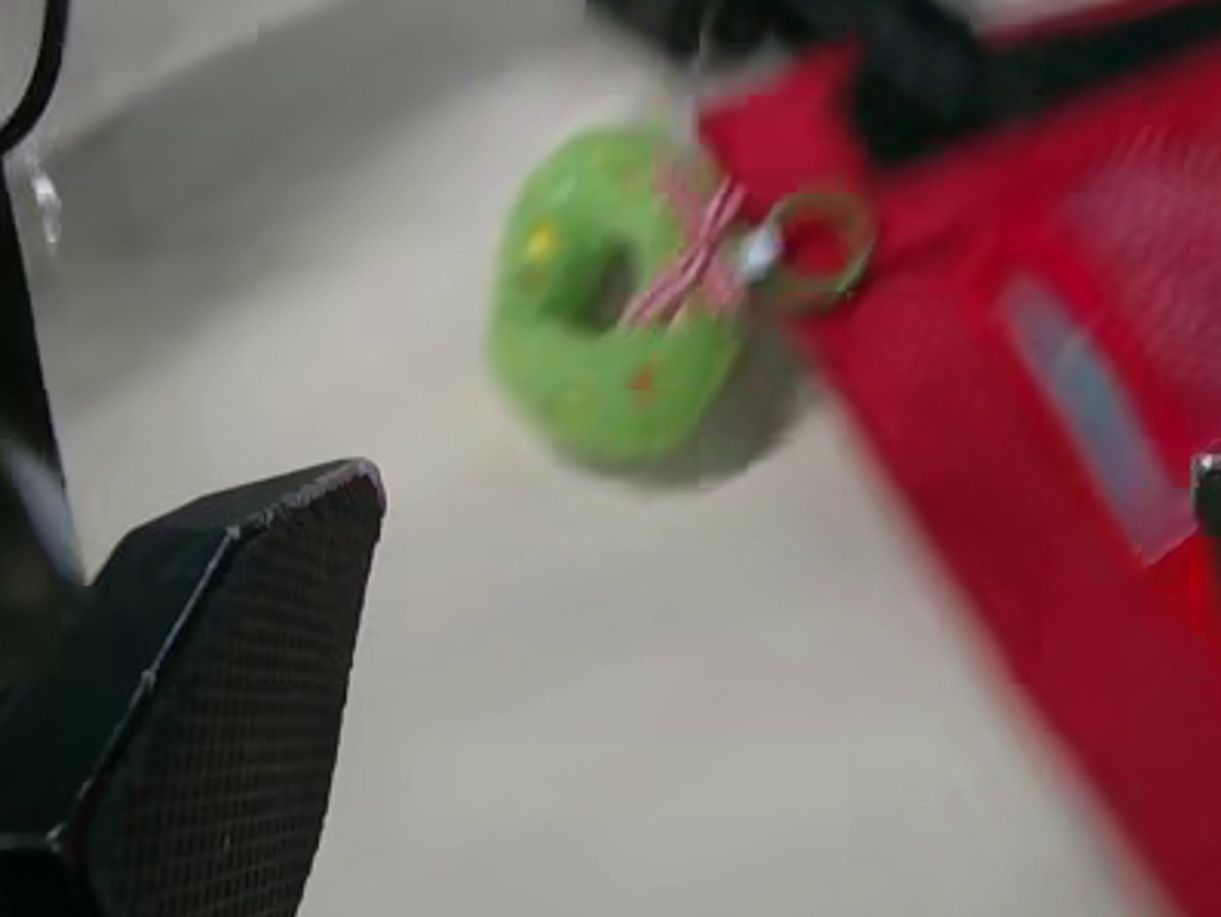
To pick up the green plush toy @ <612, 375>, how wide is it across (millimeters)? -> 56 mm
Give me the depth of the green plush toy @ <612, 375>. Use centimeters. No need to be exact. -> 25 cm
